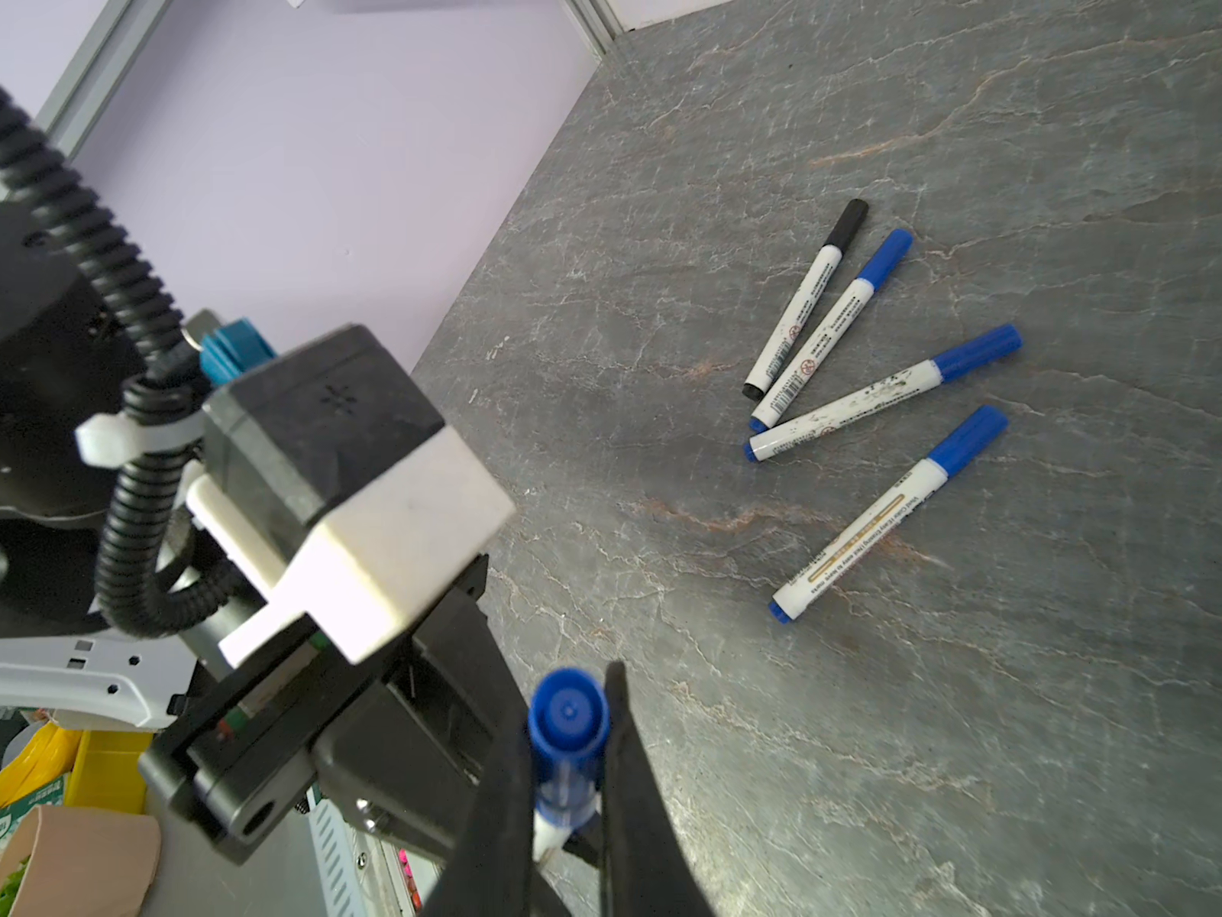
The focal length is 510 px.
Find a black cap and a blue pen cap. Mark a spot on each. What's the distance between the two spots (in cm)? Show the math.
Black cap: pixel (855, 212), depth ≈ 33.0 cm
Blue pen cap: pixel (890, 253), depth ≈ 30.2 cm
Difference in the image plane ≈ 3.5 cm
Depth difference = 33.0 − 30.2 = 2.8 cm
Straight-line distance = √(difference in the image plane² + depth difference²) = √(3.5² + 2.8²) = 4.5 cm
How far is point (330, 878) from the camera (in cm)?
41.2
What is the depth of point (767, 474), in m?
0.31
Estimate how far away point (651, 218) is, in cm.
48.0
